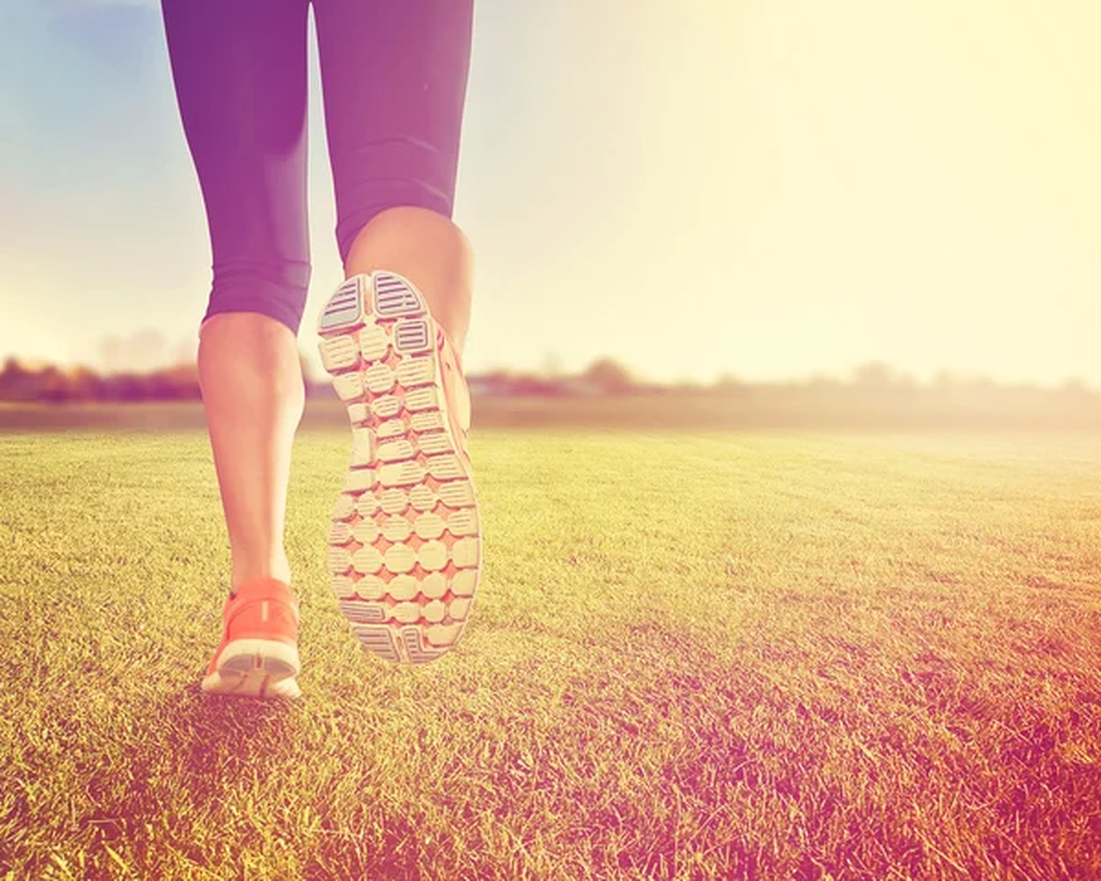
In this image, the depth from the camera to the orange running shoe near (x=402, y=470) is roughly 801 mm.
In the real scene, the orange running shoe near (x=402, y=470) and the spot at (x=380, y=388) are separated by 57 mm, point to point.
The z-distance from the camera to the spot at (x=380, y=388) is 802 mm.
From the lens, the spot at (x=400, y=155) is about 820 mm away.
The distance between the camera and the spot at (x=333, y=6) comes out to 825 mm.
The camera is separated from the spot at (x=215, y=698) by 944 mm.
